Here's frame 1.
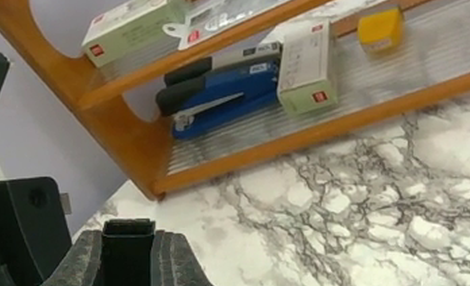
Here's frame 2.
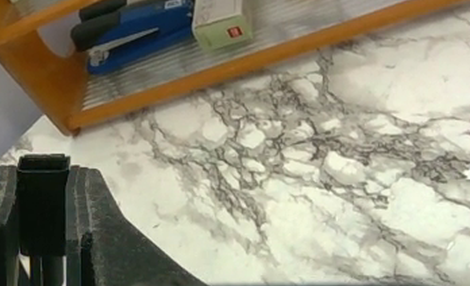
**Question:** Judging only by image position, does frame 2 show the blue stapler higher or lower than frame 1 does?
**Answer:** higher

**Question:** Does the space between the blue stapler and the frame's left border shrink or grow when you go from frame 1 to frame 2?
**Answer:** shrink

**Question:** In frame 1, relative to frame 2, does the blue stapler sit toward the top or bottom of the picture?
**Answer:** bottom

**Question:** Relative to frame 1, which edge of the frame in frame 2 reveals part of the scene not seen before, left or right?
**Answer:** right

